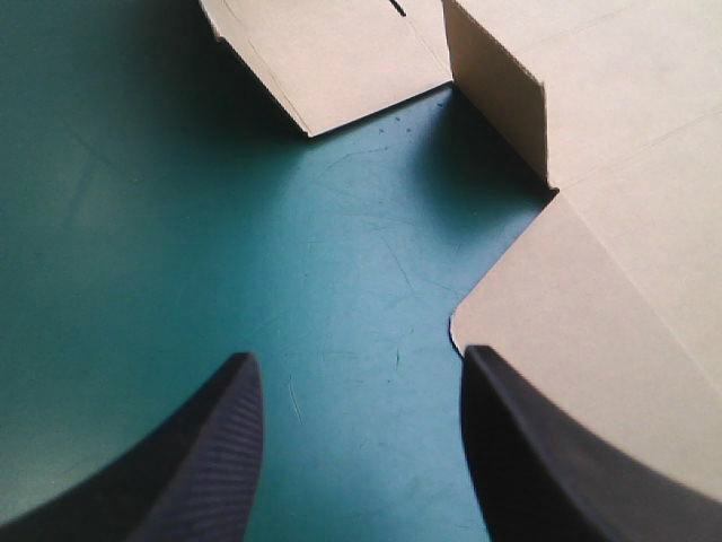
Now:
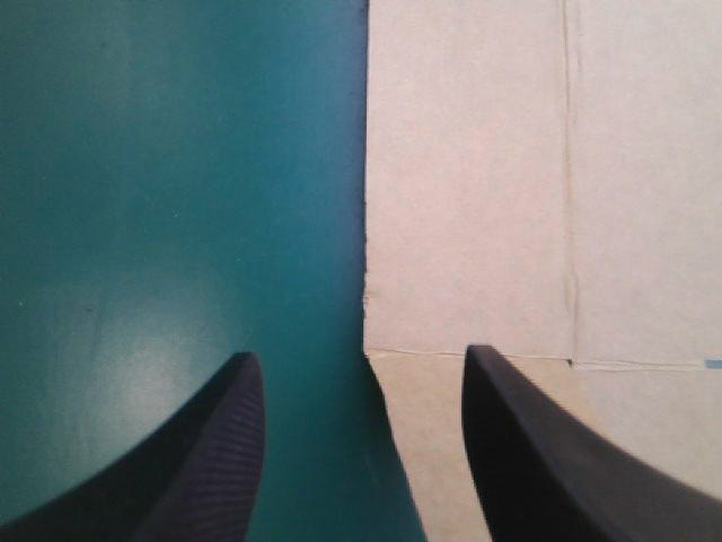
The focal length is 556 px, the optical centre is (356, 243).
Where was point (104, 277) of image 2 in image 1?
[55, 225]
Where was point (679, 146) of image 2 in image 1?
[555, 149]
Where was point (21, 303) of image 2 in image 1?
out of view
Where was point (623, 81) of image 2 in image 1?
hidden
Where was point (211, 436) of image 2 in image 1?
on the gripper
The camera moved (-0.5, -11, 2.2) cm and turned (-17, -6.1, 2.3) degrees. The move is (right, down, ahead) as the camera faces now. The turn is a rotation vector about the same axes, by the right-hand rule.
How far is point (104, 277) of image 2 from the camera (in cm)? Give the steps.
Match in image 1: (55, 225)
Lens distortion: small
Corrected for the turn = (55, 225) rotated by (17, 6.1, -2.3) degrees = (111, 70)
Disparity in y = 70 - 277 = -207 px
Pixels from centre = 70 - 243 = -173 px
Depth = (focal length * move down - pixels from centre * move ahead) / disparity = (556 * (-11) - (-173) * 2.2) / (-207) = (-6116 - (-380.6)) / (-207) = -5735.4 / (-207) = 27.7 cm
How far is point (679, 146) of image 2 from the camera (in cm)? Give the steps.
Match in image 1: (555, 149)
Lens distortion: small
Corrected for the turn = (555, 149) rotated by (17, 6.1, -2.3) degrees = (643, -56)
Disparity in y = -56 - 146 = -202 px
Pixels from centre = -56 - 243 = -299 px
Depth = (focal length * move down - pixels from centre * move ahead) / disparity = (556 * (-11) - (-299) * 2.2) / (-202) = (-6116 - (-657.8)) / (-202) = -5458.2 / (-202) = 27.0 cm
